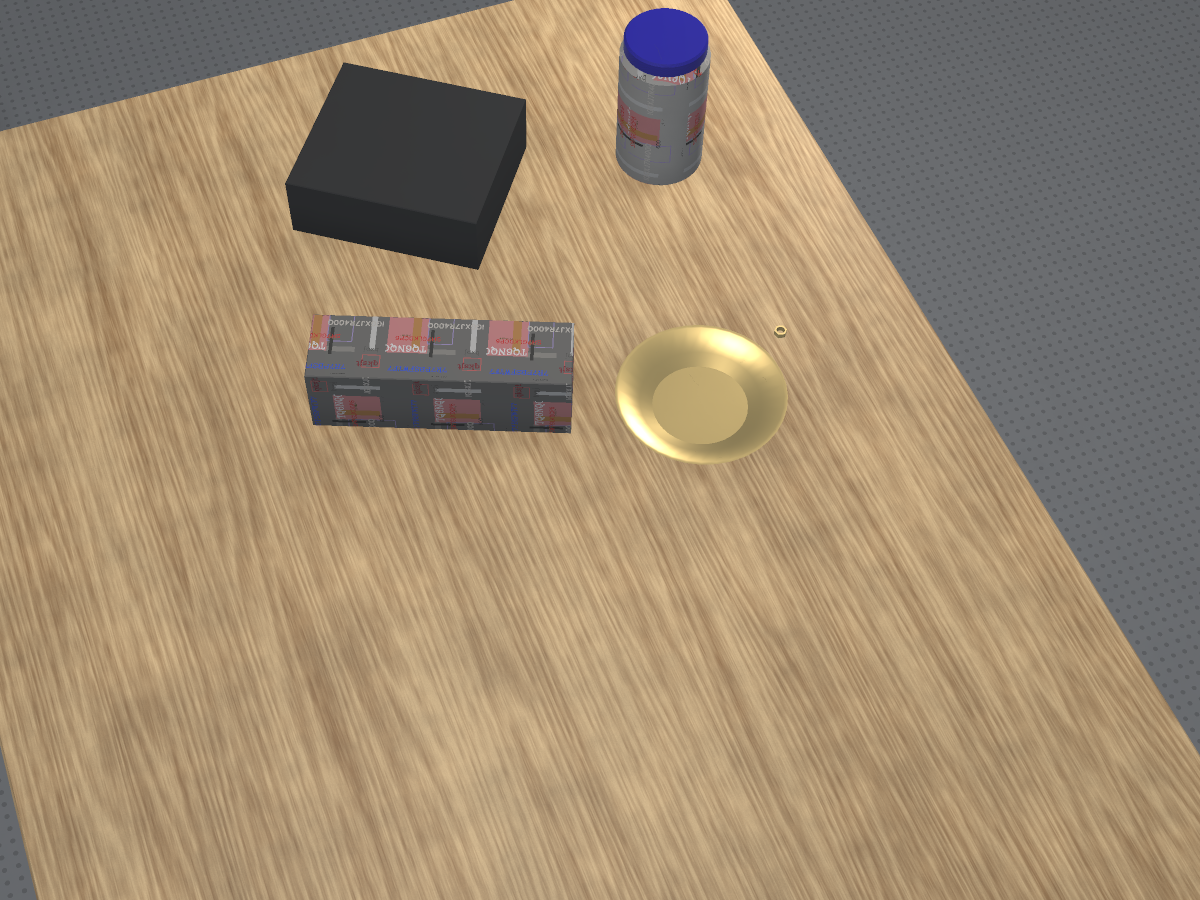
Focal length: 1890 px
### Camera-to-plate at (701,394) range? Tell me briefly.
1.58 m or so.

### Camera-to-box at (440,373) range? Tell me briefly.
1.50 m or so.

### Camera-to-jar at (662,96) range? Tell me briefly.
1.61 m or so.

### Camera-to-surface at (444,243) range? Tell me briefly.
1.63 m or so.

### Camera-to-surface at (375,20) range? Tell me briefly.
2.96 m or so.

### Camera-to-surface at (176,535) range? Tell me briefly.
1.49 m or so.

